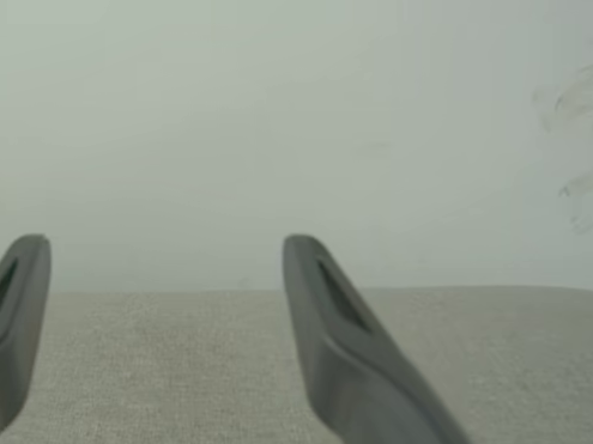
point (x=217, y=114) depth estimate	0.601 m
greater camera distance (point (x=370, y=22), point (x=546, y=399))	Point (x=370, y=22)
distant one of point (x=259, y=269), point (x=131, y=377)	Point (x=259, y=269)
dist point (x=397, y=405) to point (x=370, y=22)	0.556 m
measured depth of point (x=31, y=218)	0.615 m
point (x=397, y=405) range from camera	0.077 m
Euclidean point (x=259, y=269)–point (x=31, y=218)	0.266 m
